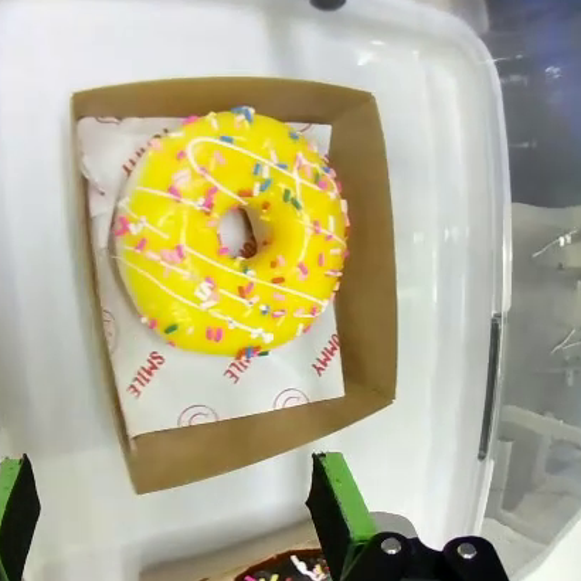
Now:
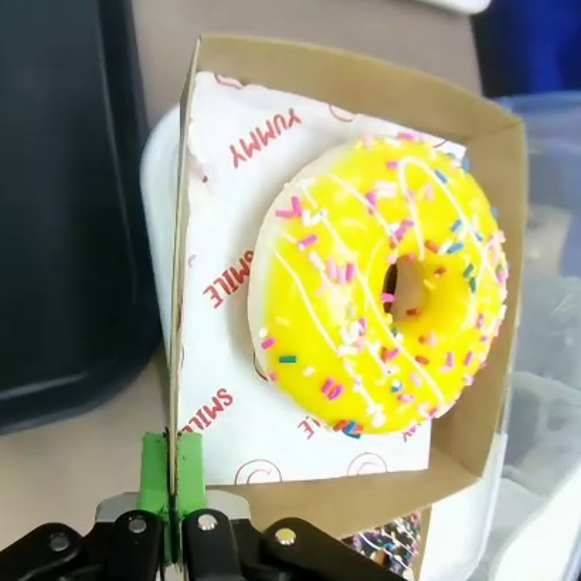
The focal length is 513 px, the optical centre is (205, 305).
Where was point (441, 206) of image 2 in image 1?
moved
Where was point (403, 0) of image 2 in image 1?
out of view
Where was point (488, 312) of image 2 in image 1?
moved
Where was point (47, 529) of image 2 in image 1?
on the gripper
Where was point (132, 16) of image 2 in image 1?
out of view
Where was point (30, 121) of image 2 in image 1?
out of view
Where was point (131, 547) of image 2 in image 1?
on the gripper
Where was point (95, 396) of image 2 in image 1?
out of view
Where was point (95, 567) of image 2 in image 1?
on the gripper
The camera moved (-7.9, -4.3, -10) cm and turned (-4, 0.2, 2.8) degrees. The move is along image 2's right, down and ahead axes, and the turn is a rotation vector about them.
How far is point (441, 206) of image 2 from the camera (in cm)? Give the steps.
In image 1: it moved, so can't triangulate
Depth ≈ 12.4 cm
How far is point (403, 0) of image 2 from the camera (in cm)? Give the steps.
In image 1: out of view, so can't triangulate
Depth ≈ 30.2 cm
